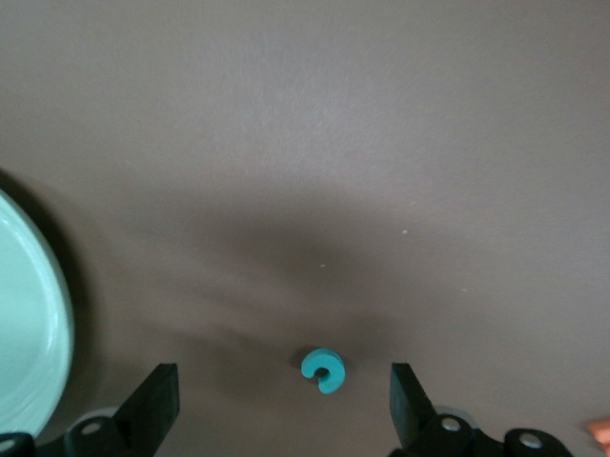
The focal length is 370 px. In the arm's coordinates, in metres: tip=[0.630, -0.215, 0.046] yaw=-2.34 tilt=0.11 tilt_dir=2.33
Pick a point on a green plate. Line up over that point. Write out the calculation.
Green plate: pixel (36, 327)
Where the gripper would land: (290, 321)
Gap right in the picture ≈ -0.144 m
Gap up in the picture ≈ 0.003 m
Picture right, in the arm's axes = (cos(yaw), sin(yaw)) = (cos(-2.34), sin(-2.34)) = (-0.696, -0.718)
Picture up, in the arm's axes = (-sin(yaw), cos(yaw)) = (0.718, -0.696)
Move = gap right × picture right + gap up × picture up = -0.144 × (-0.696, -0.718) + 0.003 × (0.718, -0.696) = (0.102, 0.101) m
Target = tip + move = (0.630, -0.215) + (0.102, 0.101) = (0.732, -0.114) m
Distance to move = √(0.102² + 0.101²) = 0.144 m
Already lined up (within 0.02 m)? 0.144 ≥ 0.02, so no
